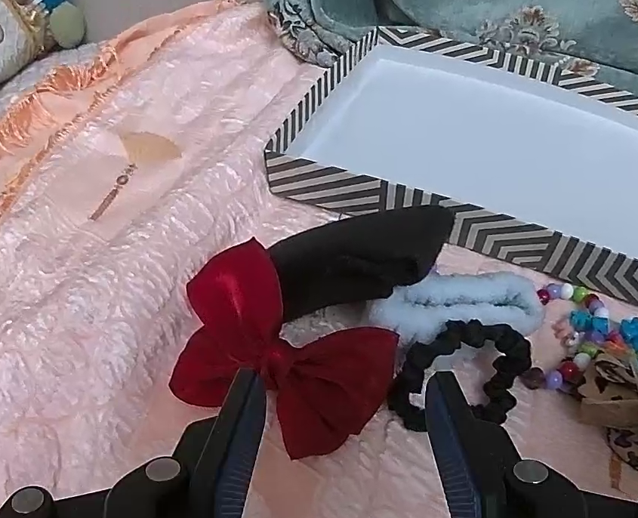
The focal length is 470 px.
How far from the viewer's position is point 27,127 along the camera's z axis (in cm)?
39.2

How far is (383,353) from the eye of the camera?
0.187 meters

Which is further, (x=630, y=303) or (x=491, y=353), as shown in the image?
(x=630, y=303)

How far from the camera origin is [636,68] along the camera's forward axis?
0.383m

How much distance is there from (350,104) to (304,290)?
8.82 inches

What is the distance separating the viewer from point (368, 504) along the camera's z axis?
17.5cm

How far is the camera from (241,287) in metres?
0.213

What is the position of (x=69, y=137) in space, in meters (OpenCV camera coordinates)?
(-0.222, -0.108, 0.362)

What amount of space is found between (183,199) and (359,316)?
4.86 inches

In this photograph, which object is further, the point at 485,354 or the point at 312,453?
the point at 485,354

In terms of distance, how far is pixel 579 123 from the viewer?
14.22 inches

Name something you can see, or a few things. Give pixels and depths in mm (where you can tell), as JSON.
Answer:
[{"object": "black padded band", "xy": [357, 257]}, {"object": "shallow tray", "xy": [508, 226], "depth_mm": 242}, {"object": "black scrunchie", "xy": [489, 343]}, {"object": "red bow", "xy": [274, 340], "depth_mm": 207}, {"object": "pale blue scrunchie", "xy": [463, 302], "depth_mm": 200}]

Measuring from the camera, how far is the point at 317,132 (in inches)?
13.63

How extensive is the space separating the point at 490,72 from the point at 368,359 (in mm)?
331

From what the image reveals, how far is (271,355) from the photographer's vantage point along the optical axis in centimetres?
20.2

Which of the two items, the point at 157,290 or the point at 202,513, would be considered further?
the point at 157,290

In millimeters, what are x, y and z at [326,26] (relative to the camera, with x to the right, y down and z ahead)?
(6, -241, 442)

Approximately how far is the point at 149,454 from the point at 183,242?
0.381 feet
